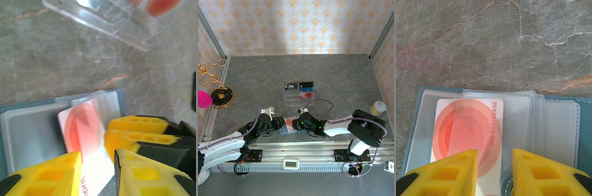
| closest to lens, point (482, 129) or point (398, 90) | Point (482, 129). |
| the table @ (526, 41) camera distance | 11.6 cm. |
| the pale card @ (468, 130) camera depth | 10.7 cm. |
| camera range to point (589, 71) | 9.1 cm. |
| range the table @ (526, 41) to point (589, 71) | 4.8 cm. |
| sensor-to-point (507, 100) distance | 10.3 cm. |
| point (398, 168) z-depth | 16.5 cm. |
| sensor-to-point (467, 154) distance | 8.1 cm. |
